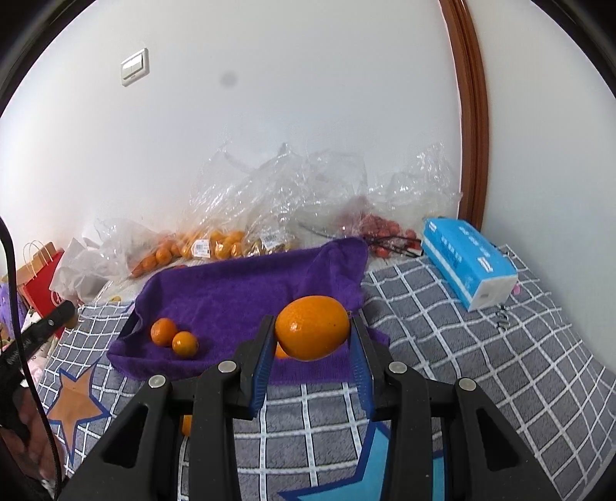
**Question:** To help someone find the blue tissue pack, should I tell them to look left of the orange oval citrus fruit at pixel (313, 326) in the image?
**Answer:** no

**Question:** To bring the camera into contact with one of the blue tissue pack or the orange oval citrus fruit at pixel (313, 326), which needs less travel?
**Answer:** the orange oval citrus fruit

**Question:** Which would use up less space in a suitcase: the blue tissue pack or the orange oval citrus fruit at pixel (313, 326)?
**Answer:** the orange oval citrus fruit

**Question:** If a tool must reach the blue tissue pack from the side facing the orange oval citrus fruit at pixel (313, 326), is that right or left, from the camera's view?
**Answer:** left

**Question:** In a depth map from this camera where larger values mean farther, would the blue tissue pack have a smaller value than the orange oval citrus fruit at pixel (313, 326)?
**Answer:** no

